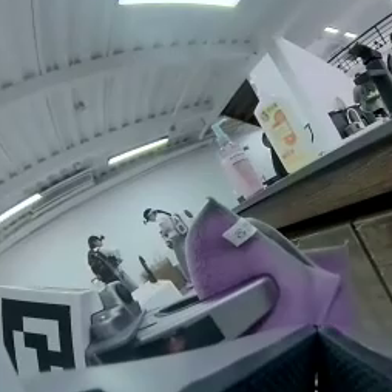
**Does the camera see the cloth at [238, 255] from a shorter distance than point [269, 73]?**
Yes.

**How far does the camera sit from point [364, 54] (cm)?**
42.9 cm.

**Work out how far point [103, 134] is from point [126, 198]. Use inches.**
55.3 in.

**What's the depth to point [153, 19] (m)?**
2.473 m.

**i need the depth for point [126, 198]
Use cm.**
523.8 cm.

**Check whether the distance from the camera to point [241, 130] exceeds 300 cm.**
Yes.

